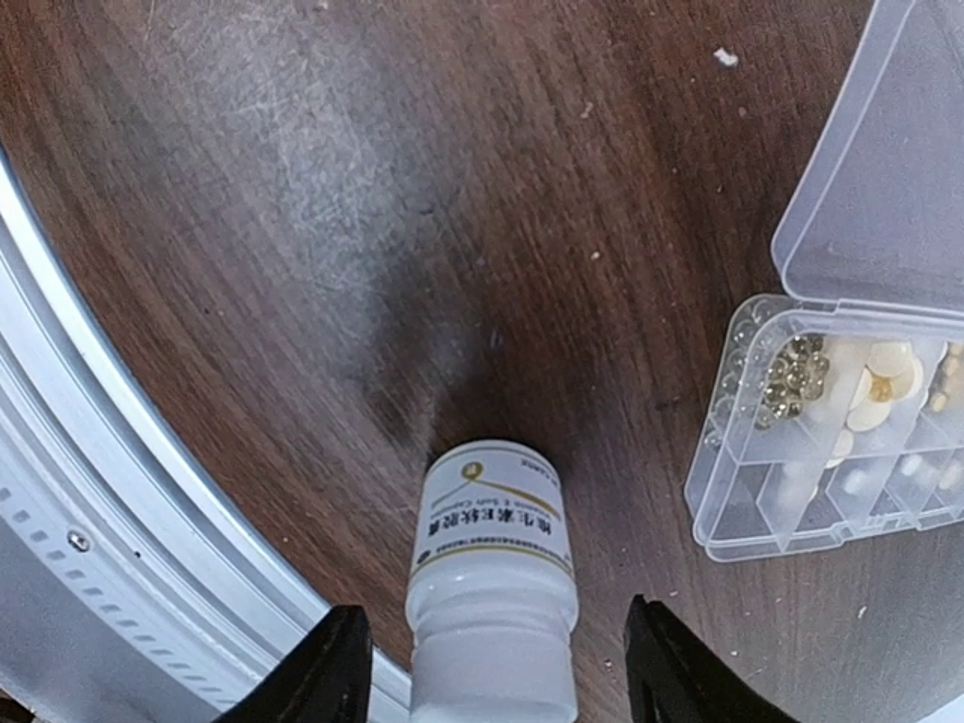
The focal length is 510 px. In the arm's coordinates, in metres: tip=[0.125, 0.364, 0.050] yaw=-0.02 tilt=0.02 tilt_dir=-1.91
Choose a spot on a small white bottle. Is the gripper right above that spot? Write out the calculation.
Small white bottle: at (493, 606)
Spot straight below the gripper: (497, 508)
Offset right in the picture ≈ 0.000 m
Offset up in the picture ≈ 0.019 m, ignoring height (the point only appears below the landing spot because of the viewpoint)
Picture right, in the arm's axes = (cos(yaw), sin(yaw)) = (cos(-0.02), sin(-0.02)) = (1.000, -0.020)
Picture up, in the arm's axes = (-sin(yaw), cos(yaw)) = (0.020, 1.000)
Move = offset right · picture right + offset up · picture up = 0.000 · (1.000, -0.020) + 0.019 · (0.020, 1.000) = (0.000, 0.019) m
Target = tip + move = (0.125, 0.364) + (0.000, 0.019) = (0.125, 0.383) m
Length of the move = √(0.000² + 0.019²) = 0.019 m
Lined up (within 0.02 m)? 0.019 < 0.02, so yes
